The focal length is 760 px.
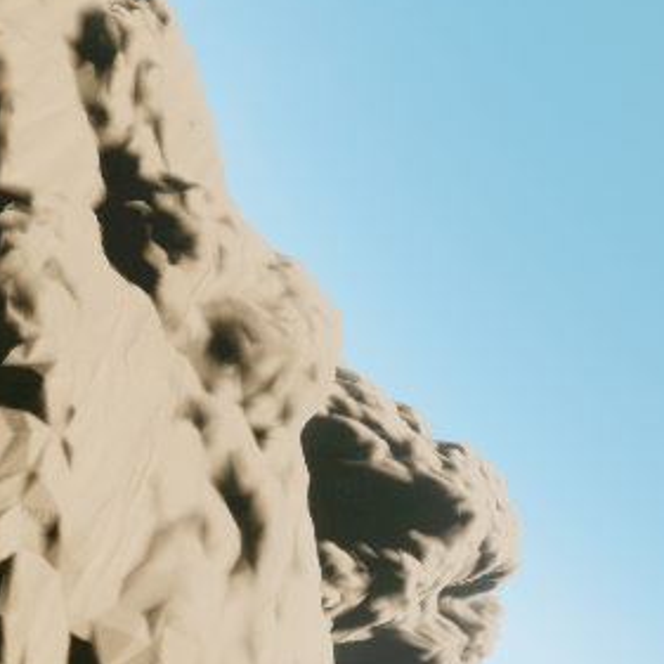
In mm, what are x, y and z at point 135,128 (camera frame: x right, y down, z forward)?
(-8676, -8838, 34550)

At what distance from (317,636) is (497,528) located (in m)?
28.6

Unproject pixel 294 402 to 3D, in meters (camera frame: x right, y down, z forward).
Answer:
(-1.60, 3.12, 31.93)

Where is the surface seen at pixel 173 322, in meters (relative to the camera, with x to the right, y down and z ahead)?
(-6.12, -0.24, 29.55)

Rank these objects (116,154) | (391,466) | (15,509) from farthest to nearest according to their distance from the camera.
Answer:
1. (391,466)
2. (116,154)
3. (15,509)

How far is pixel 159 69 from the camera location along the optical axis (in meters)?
35.6

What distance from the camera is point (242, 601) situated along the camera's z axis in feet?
75.1

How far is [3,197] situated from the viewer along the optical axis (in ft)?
85.3

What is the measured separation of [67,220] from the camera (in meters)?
26.3

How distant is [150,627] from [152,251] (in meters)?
15.6

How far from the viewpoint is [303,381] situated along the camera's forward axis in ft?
107

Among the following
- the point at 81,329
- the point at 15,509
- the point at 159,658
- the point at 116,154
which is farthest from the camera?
the point at 116,154

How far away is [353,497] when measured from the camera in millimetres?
43503

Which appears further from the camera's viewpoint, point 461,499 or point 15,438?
point 461,499

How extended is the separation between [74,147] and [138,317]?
24.3 ft

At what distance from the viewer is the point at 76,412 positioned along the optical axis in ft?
66.7

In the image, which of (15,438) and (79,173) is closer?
(15,438)

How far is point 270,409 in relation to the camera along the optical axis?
30.9 metres

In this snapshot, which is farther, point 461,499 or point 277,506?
point 461,499

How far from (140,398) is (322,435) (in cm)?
2051

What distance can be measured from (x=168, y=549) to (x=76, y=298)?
8.20m

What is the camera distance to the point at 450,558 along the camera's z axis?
46.3m

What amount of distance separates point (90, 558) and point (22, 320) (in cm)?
683
